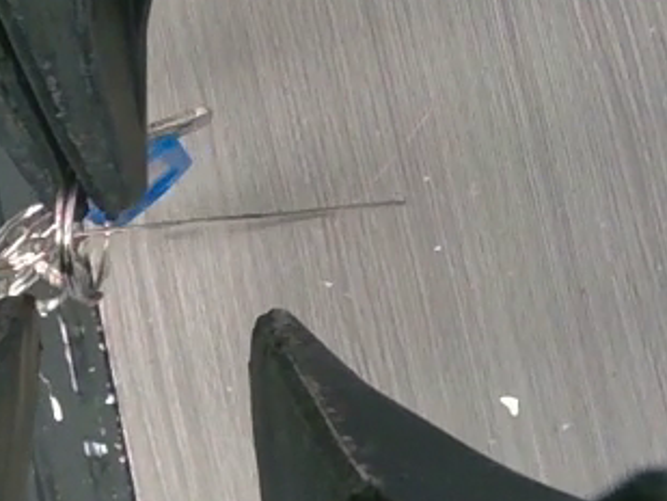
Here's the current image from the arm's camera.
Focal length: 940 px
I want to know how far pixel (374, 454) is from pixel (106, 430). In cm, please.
40.9
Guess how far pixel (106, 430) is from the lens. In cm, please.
47.1
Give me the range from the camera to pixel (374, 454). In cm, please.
8.7
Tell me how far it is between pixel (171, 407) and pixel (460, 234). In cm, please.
16.8
